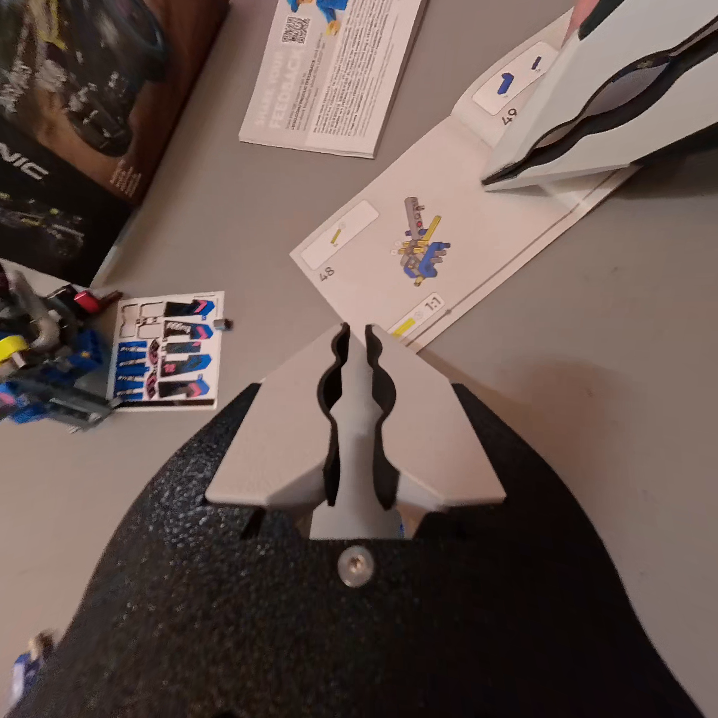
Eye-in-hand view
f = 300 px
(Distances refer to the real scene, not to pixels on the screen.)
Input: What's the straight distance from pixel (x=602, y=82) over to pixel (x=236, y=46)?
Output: 26.2cm
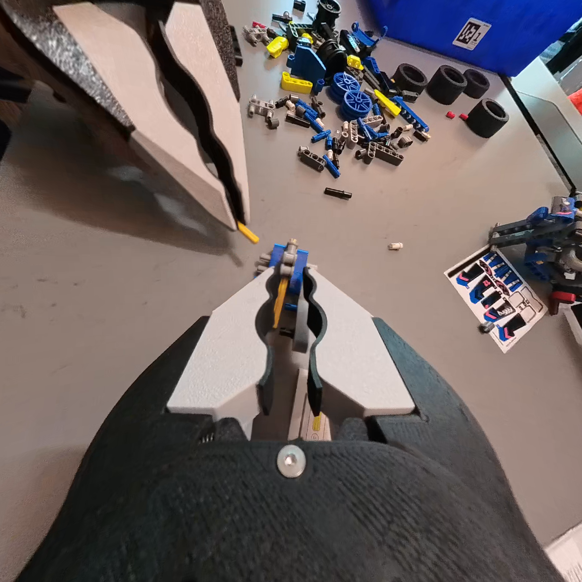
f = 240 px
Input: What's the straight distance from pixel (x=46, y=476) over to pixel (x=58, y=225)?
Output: 13.1cm
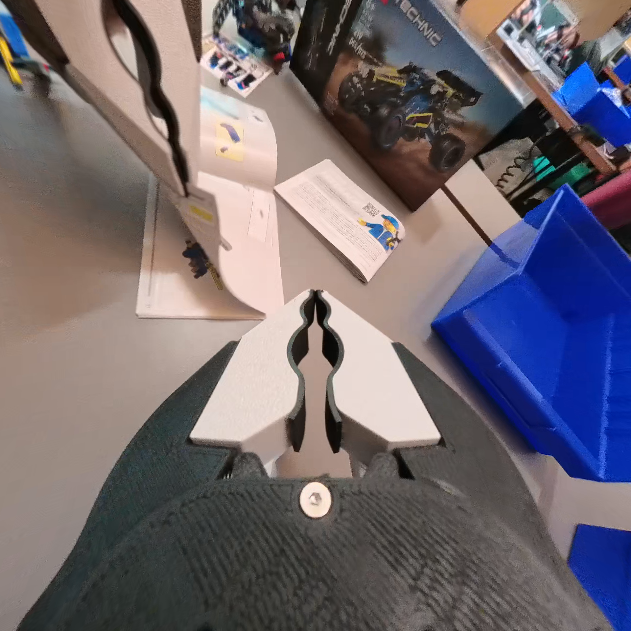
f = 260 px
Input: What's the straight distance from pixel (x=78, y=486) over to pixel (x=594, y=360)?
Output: 52.9cm
